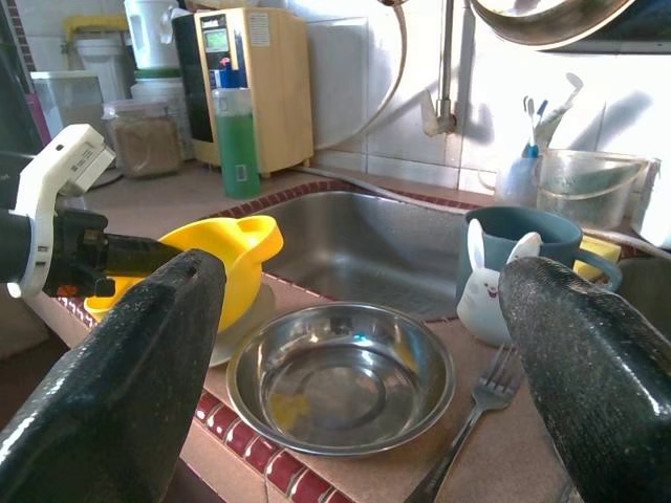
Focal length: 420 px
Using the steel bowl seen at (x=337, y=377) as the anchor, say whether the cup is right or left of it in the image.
Right.
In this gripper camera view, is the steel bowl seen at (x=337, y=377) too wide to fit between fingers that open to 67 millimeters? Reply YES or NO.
YES.
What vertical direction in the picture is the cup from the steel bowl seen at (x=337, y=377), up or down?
Up.
